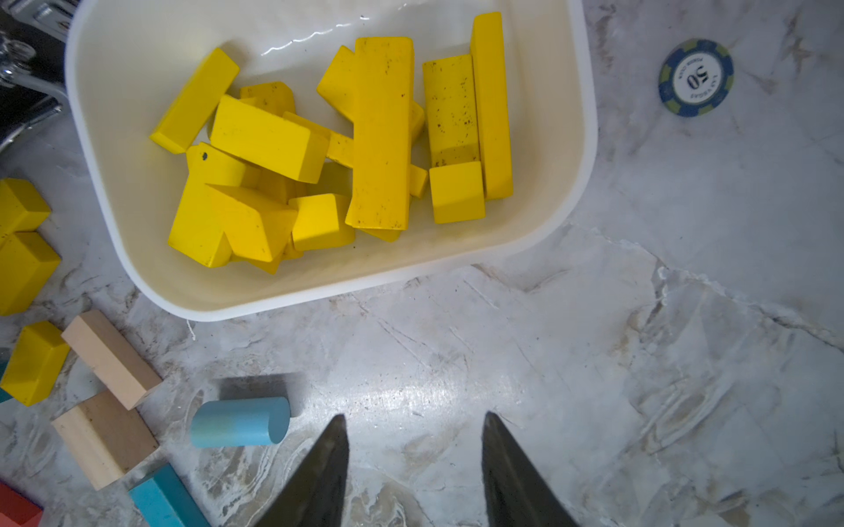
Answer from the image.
Suppose the small yellow block @ (455, 180) leans over sideways onto the pale blue cylinder @ (241, 421). Which side of the small yellow block @ (455, 180) should be propped, right or left, camera's view?
Left.
To set a sponge in the same half of the image as the part of the white bin @ (139, 46), should the robot put it in the right or left half?
Left.
If this photo were cut into a left photo and a right photo, which one, right or left, would the white bin @ (139, 46) mostly fit into?
Left.
If the arm adds an item to the right end of the row formed by the small yellow block @ (455, 180) and the pale blue cylinder @ (241, 421), which one does it go next to, the pale blue cylinder @ (241, 421) or the small yellow block @ (455, 180)?
The small yellow block.
If pixel rows were numbered from the bottom of the photo upward, which of the pale blue cylinder @ (241, 421) or the small yellow block @ (455, 180) would sit on a higher-numbered row?
The small yellow block.
